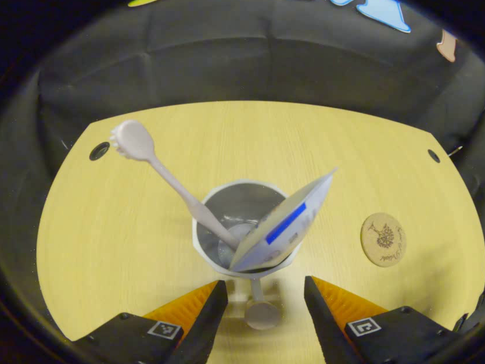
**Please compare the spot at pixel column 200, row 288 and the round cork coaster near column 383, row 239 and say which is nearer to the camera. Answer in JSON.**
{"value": "spot at pixel column 200, row 288"}

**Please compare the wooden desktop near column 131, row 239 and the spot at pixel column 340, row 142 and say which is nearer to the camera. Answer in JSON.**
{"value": "wooden desktop near column 131, row 239"}

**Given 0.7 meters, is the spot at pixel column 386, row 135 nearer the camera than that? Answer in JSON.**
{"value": true}

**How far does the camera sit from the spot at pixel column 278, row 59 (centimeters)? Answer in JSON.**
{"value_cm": 37.8}

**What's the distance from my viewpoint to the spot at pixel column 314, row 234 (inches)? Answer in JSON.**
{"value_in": 9.0}

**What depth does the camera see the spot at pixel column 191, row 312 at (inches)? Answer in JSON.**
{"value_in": 3.3}

